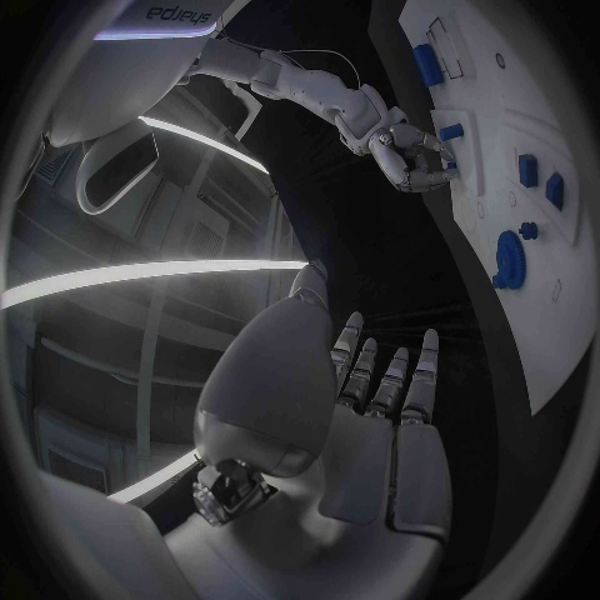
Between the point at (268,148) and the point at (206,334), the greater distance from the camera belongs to the point at (206,334).
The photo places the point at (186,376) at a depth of 179 cm.
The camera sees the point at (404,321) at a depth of 118 cm.
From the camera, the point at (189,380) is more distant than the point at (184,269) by 47 cm.
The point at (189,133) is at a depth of 139 cm.
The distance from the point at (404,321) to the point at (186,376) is 246 cm.
